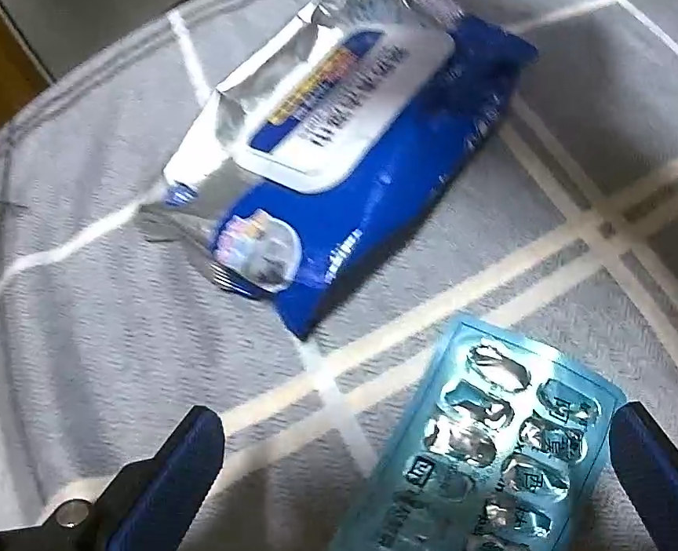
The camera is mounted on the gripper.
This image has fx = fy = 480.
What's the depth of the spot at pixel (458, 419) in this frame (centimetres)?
Its depth is about 14.4 cm.
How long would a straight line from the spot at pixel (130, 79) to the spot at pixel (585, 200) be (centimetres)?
Roughly 25.1 cm.
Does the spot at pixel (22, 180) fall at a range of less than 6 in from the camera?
no
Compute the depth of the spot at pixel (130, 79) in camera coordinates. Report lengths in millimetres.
Its depth is about 250 mm.
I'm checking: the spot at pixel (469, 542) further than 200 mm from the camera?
no
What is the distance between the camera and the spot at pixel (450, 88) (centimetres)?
17.5 cm.
